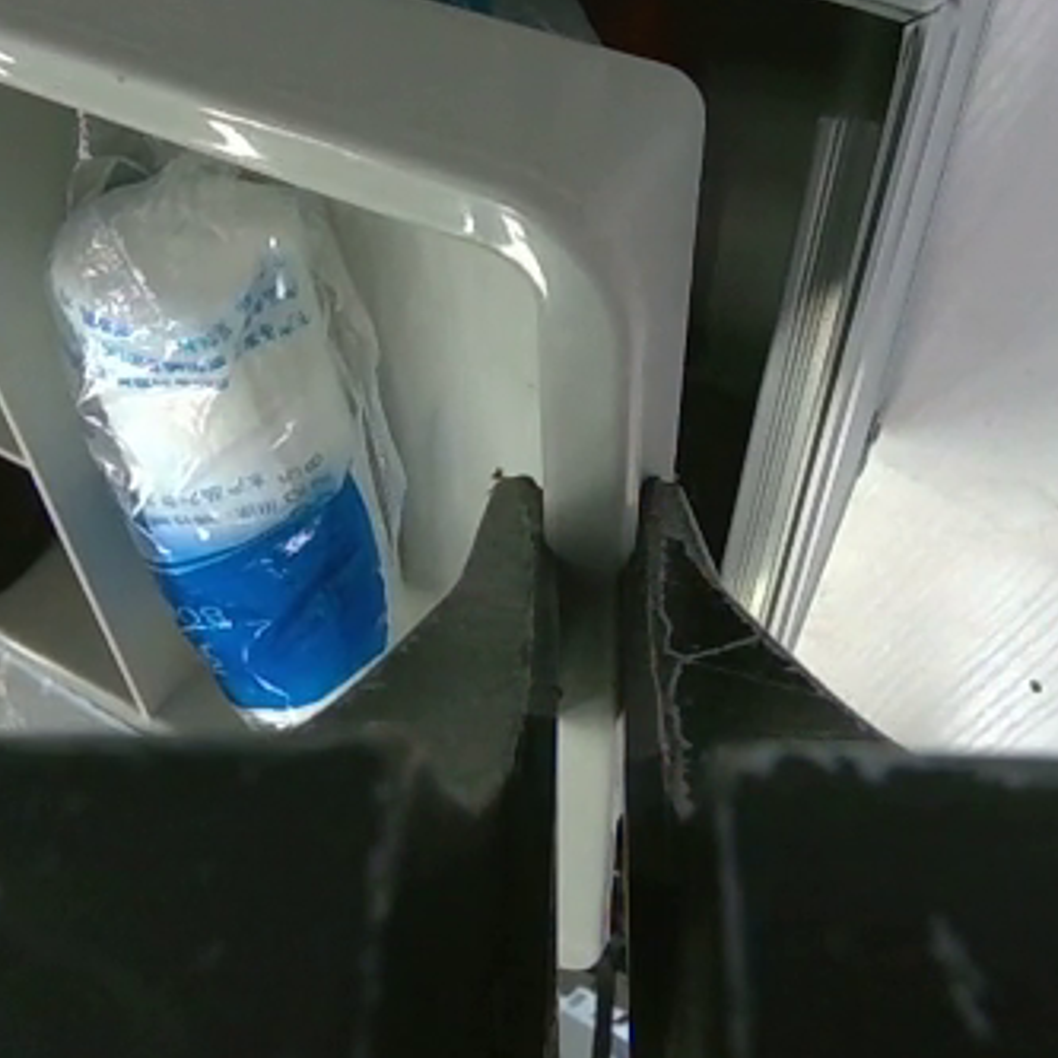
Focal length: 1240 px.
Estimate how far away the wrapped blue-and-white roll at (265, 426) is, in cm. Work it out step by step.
True span ~ 3.7 cm
Opposite edges: (111, 486), (375, 384)
Apparent span = sqrt((375 - 111)**2 + (486 - 384)**2) = 283 px
Distance from the camera = focal length * true span / apparent span = 1240 * 3.7 / 283 = 16.2 cm
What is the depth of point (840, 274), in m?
0.15
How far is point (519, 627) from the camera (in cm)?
9.7
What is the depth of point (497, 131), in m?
0.11
